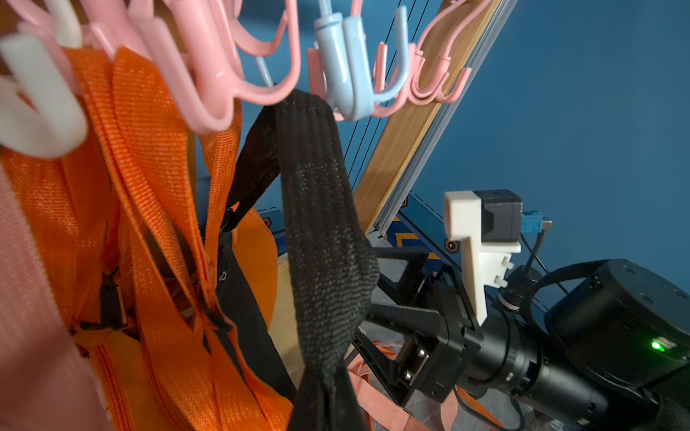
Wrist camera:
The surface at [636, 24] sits 46.3 centimetres from the camera.
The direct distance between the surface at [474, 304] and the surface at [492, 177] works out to 53.7 centimetres.
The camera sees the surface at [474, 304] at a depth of 21.4 centimetres.
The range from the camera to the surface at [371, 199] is 39.0 centimetres.
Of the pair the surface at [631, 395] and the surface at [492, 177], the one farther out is the surface at [492, 177].
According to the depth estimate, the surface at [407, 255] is 28.0 centimetres from the camera.
